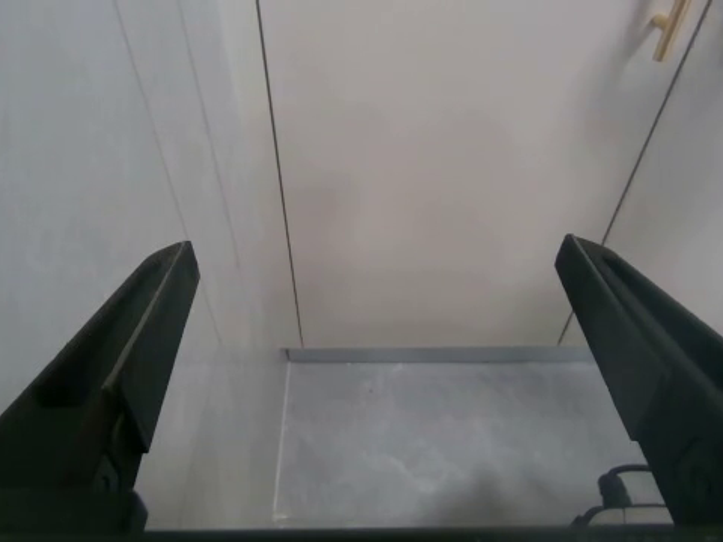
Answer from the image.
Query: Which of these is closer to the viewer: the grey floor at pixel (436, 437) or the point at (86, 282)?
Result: The point at (86, 282)
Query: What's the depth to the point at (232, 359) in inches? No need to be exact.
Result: 18 in
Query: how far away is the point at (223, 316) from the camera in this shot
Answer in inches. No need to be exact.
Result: 16 in
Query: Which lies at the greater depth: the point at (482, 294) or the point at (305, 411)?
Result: The point at (305, 411)
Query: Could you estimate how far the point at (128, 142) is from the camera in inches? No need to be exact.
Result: 9 in
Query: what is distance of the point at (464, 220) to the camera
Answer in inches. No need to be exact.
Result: 23 in
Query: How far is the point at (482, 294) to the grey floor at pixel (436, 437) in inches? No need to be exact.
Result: 10 in
